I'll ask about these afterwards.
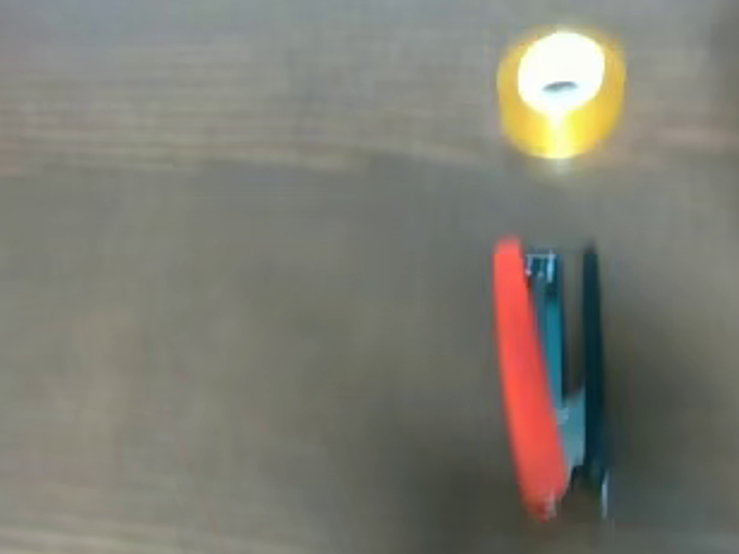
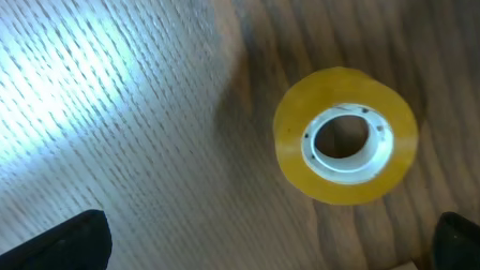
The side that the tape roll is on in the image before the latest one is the right.
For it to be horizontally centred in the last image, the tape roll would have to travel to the left.
